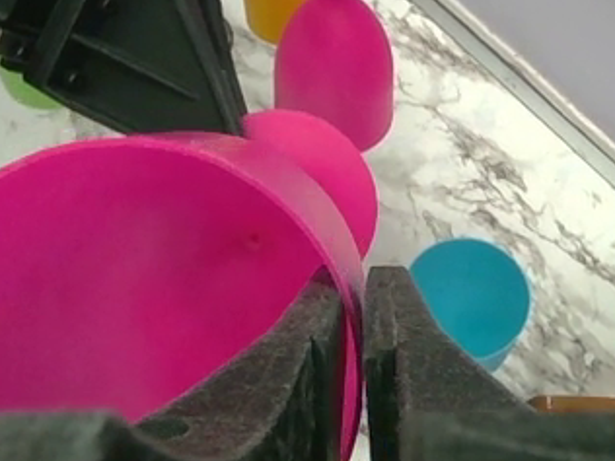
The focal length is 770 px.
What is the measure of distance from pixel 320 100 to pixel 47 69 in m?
0.223

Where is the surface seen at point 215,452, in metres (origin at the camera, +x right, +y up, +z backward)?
(-0.008, -0.019, -0.067)

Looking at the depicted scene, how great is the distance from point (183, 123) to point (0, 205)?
0.143m

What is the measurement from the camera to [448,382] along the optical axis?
88 mm

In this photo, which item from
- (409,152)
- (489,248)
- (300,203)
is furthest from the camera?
(409,152)

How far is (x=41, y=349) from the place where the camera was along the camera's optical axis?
16.8 cm

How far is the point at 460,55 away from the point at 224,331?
668mm

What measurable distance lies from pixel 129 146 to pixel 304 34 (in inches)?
12.79

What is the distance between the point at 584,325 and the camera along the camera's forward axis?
0.636 m

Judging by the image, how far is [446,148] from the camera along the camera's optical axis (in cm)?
73.6

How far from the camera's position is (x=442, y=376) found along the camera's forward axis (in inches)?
3.55

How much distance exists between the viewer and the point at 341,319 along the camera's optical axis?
0.415ft

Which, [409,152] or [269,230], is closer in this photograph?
[269,230]

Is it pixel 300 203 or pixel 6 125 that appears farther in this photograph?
pixel 6 125

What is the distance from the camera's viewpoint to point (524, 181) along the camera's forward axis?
2.341 ft

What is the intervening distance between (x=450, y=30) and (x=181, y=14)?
0.601 m

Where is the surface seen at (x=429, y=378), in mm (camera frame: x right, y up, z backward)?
(14, -17, -89)

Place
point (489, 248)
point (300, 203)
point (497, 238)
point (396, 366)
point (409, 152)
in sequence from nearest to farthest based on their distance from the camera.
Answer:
point (396, 366) < point (300, 203) < point (489, 248) < point (497, 238) < point (409, 152)

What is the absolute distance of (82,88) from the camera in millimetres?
287

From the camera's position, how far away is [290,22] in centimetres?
46.9

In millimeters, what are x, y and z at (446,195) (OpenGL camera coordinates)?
(131, 33, -709)

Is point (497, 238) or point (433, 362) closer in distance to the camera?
point (433, 362)

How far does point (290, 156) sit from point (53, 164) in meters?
0.134
